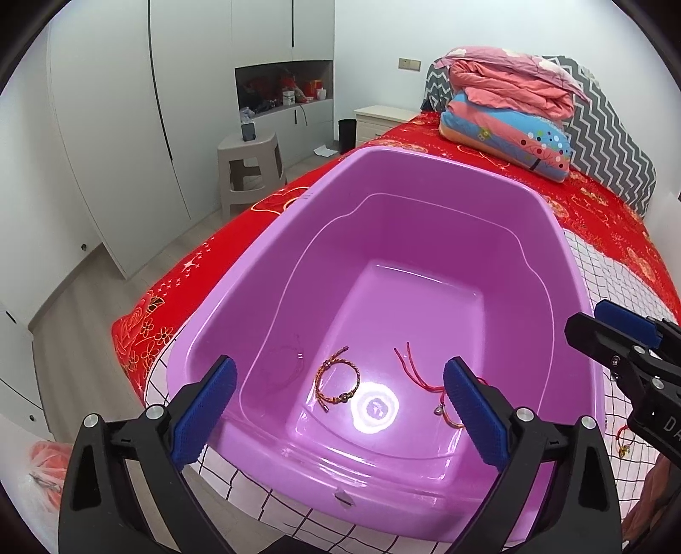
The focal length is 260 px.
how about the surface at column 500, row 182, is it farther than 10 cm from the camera yes
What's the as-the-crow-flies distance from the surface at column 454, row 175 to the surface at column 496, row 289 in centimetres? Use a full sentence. The surface at column 496, row 289 lies at a distance from the surface at column 454, row 175 of about 16.6 cm.
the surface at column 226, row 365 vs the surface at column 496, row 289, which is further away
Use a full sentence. As for the surface at column 226, row 365 and the surface at column 496, row 289, the farther away is the surface at column 496, row 289.
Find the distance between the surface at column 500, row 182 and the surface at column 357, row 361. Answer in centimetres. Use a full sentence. Measured in 3D, the distance from the surface at column 500, row 182 to the surface at column 357, row 361 is 28.5 cm.
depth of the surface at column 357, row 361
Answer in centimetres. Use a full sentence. The camera sees the surface at column 357, row 361 at a depth of 30.5 cm.
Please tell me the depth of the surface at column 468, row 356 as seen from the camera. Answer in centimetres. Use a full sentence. The estimated depth of the surface at column 468, row 356 from the camera is 30.3 cm.
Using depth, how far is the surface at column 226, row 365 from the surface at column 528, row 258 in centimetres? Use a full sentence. The distance separating the surface at column 226, row 365 and the surface at column 528, row 258 is roughly 30.5 cm.
